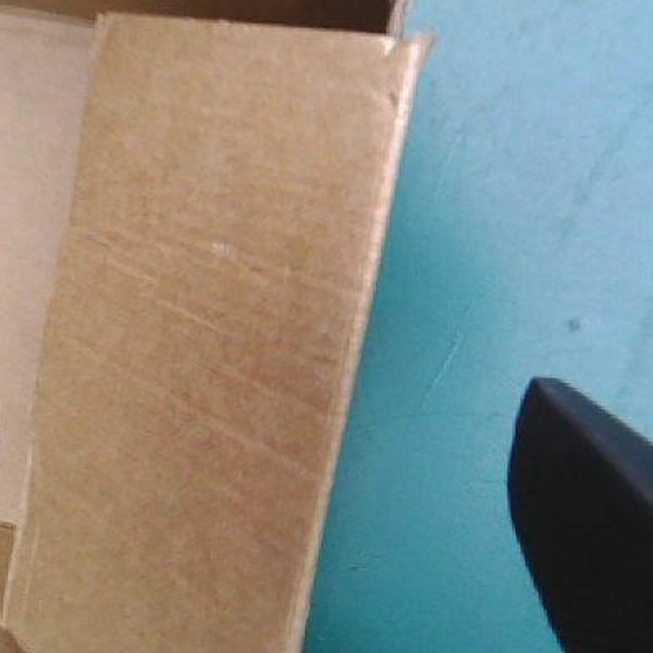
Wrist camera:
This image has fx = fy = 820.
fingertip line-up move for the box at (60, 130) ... left 66 millimetres / up 1 millimetre
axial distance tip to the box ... 173 millimetres
